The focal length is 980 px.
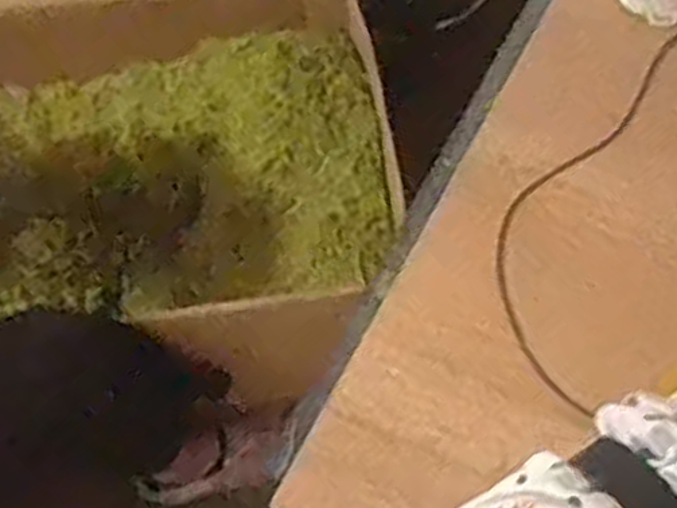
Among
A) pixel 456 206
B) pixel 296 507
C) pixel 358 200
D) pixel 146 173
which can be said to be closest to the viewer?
pixel 296 507

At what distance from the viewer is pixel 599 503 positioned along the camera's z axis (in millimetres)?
346

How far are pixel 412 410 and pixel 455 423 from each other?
0.097ft

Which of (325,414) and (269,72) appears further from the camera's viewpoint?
(269,72)

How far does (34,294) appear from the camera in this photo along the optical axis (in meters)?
1.38

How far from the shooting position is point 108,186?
136.4 centimetres

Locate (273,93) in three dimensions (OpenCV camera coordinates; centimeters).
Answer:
(-8.0, -20.3, 125.4)

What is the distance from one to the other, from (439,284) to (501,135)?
13.4cm

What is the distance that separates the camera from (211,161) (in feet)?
4.25

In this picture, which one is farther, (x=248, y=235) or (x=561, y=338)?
(x=248, y=235)

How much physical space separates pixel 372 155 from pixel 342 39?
0.665 feet

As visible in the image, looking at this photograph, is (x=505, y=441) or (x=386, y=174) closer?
(x=505, y=441)

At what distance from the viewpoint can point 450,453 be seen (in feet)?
2.08

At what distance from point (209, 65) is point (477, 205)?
784 millimetres

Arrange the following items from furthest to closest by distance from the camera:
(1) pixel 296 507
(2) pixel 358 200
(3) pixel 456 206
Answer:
(2) pixel 358 200, (3) pixel 456 206, (1) pixel 296 507

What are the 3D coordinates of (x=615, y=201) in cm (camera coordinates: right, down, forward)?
(20.4, -3.8, 70.1)

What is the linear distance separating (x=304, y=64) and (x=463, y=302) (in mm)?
666

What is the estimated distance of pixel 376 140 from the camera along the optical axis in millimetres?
1250

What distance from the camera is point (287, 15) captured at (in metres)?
1.40

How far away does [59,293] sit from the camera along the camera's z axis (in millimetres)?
1388

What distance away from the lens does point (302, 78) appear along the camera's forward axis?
1260mm

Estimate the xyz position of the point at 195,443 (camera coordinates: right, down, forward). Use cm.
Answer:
(-18.6, 25.2, 134.9)

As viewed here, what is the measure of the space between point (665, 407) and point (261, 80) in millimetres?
959
